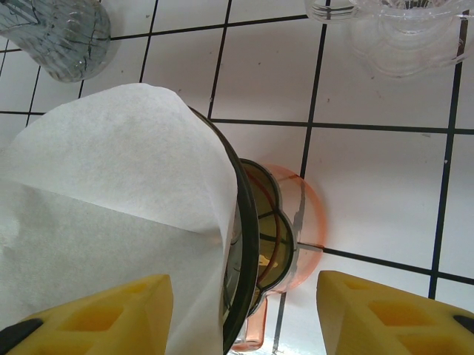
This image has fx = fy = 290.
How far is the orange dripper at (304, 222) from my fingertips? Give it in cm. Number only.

15.4

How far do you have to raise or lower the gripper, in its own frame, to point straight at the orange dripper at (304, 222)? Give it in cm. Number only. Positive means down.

6.4

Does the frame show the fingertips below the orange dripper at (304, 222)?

yes

